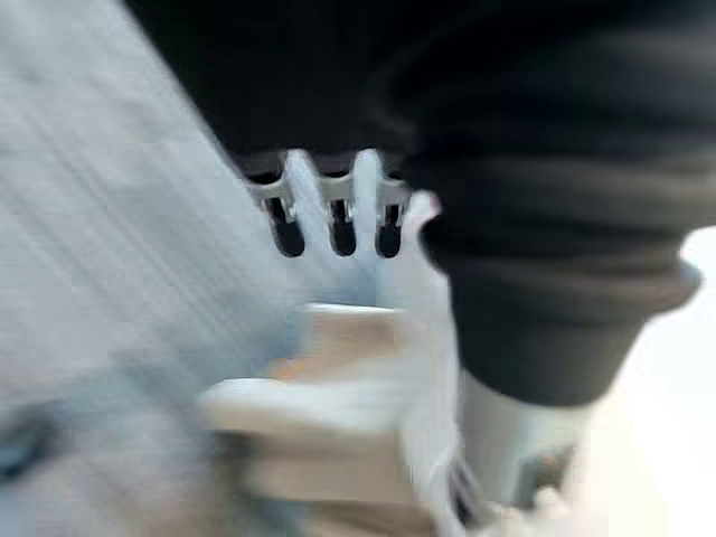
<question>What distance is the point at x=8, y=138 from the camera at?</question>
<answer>Roughly 0.431 meters.</answer>
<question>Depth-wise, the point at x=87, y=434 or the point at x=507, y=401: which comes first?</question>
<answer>The point at x=507, y=401.</answer>
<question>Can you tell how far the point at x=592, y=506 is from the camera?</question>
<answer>Roughly 0.124 meters.</answer>
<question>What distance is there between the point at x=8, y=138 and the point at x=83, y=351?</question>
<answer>Roughly 0.296 meters.</answer>
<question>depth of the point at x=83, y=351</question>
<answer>Roughly 0.426 meters.</answer>
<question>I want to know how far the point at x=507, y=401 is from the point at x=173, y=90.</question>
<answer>Roughly 0.724 meters.</answer>
